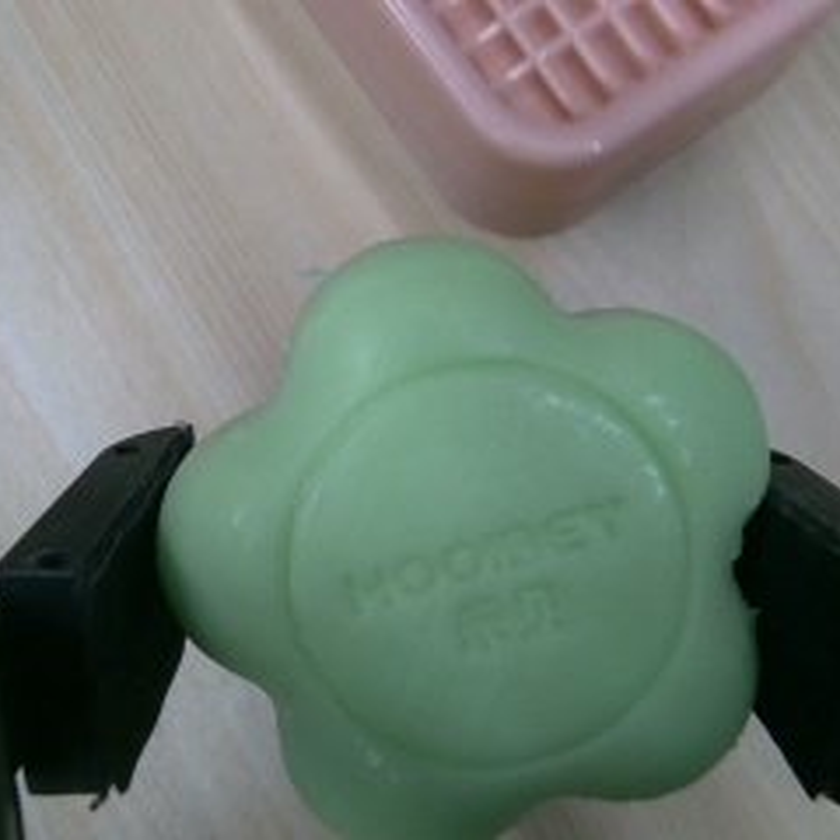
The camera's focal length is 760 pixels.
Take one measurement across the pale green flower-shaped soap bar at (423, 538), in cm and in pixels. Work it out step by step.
Physical size ~ 5.8 cm
Endpoints: (162, 525), (735, 555)
Size in pixels = sqrt((735 - 162)**2 + (555 - 525)**2) = 574 px
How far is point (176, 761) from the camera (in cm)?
15.5
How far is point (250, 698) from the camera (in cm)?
15.6
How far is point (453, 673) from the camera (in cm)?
7.0
